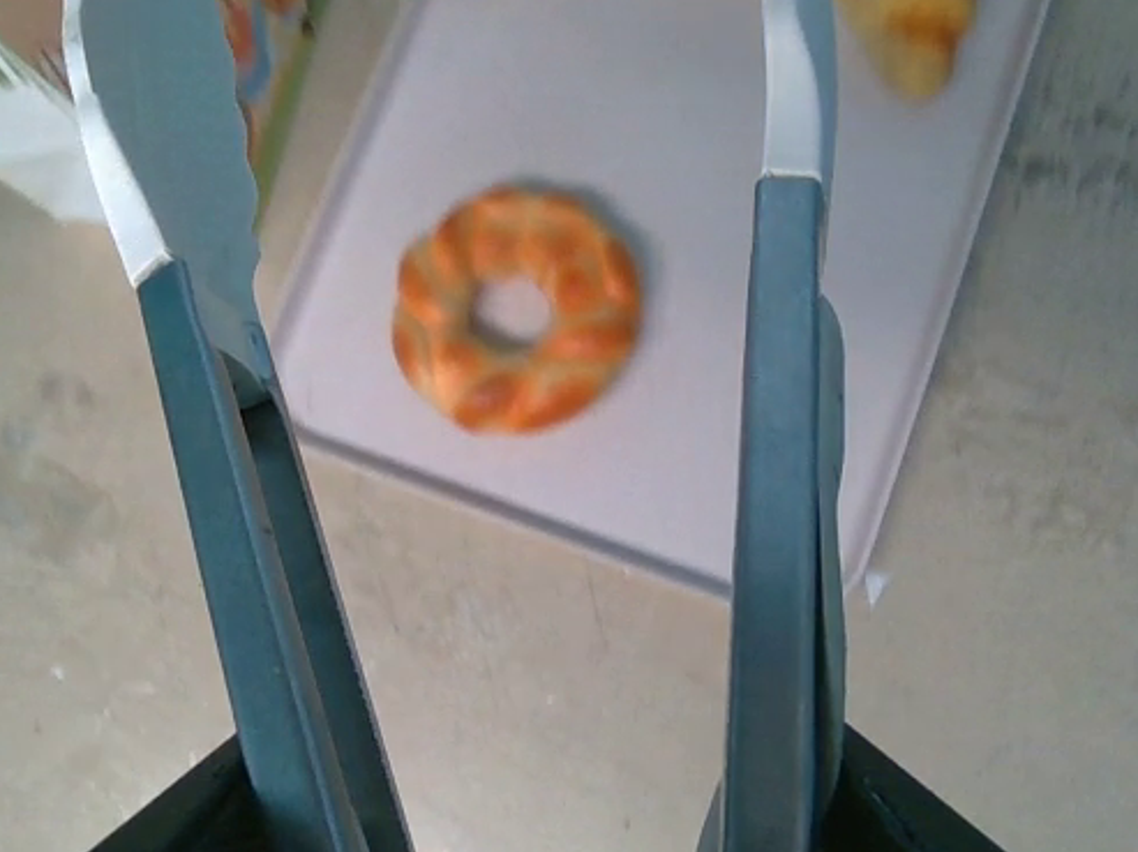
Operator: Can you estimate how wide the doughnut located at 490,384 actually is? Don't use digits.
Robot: One hundred two millimetres
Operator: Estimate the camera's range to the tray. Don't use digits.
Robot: Four hundred eleven millimetres
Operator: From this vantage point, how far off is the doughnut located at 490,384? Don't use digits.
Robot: Three hundred sixty-five millimetres
